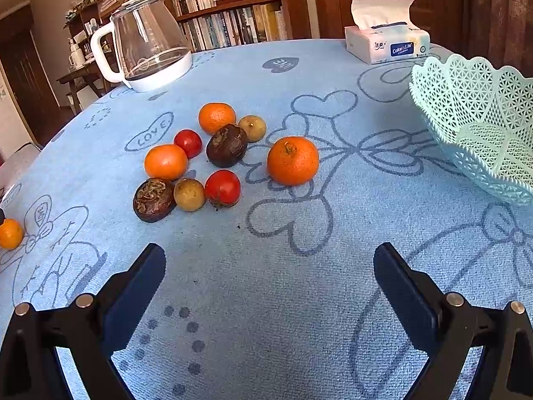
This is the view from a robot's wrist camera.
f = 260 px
(1) If something is placed just right of the tangerine seen at (291, 157) in the picture, is it on the side of the tangerine seen at (291, 157) that faces the red tomato seen at (187, 140)?
Solution: no
(2) To slide the red tomato seen at (187, 140) away from the tangerine seen at (291, 157), which way should I push it, left or right, from the camera's view?
Solution: left
